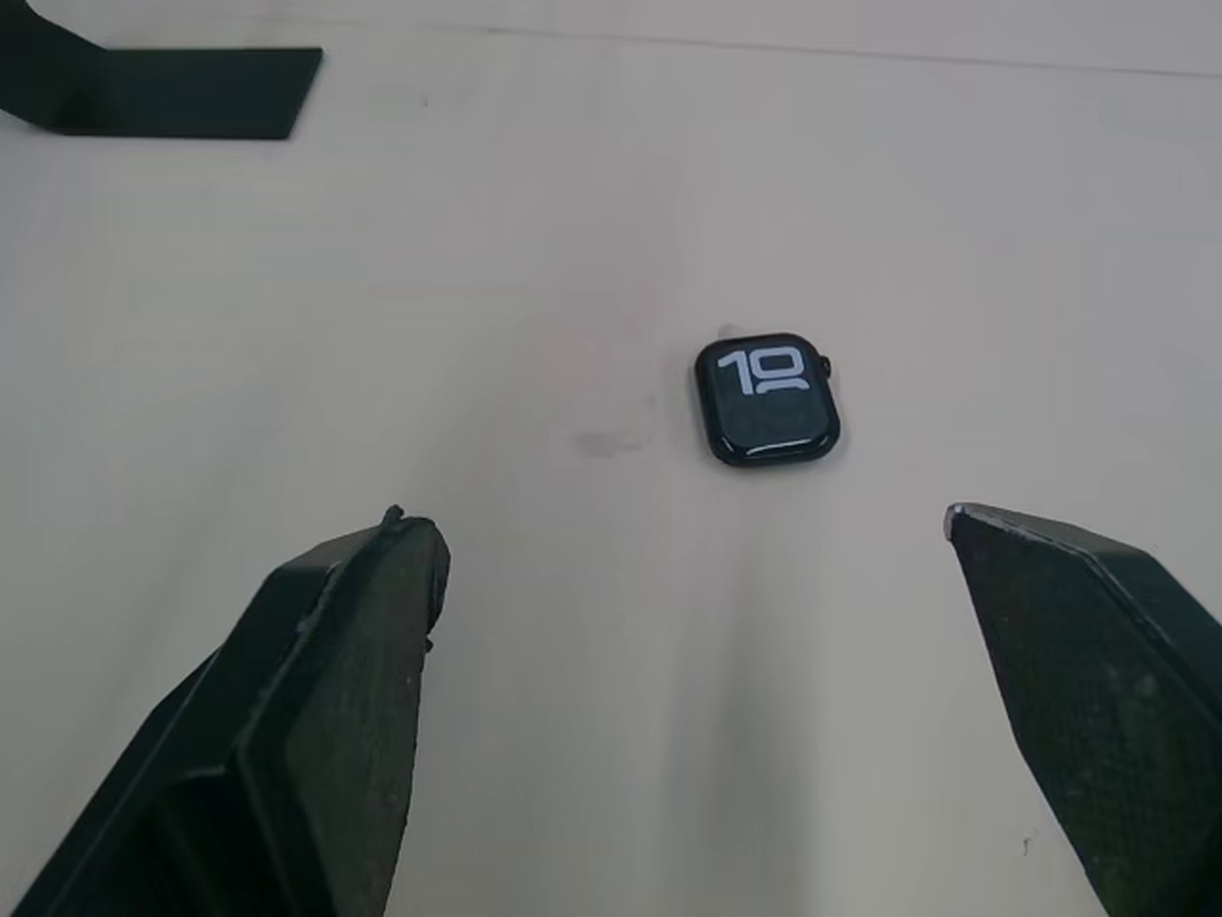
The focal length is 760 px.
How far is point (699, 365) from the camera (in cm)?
21.1
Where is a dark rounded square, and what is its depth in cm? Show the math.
Pixel: (766, 392)
Edges: (702, 409), (829, 391)
Span in pixels = sqrt((829 - 702)^2 + (409 - 391)^2) = 128 px
True span ≈ 3.4 cm
Depth = focal length * true span / span in pixels = 760 * 3.4 / 128 = 20.2 cm
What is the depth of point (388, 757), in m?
0.076
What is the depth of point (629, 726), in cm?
16.5
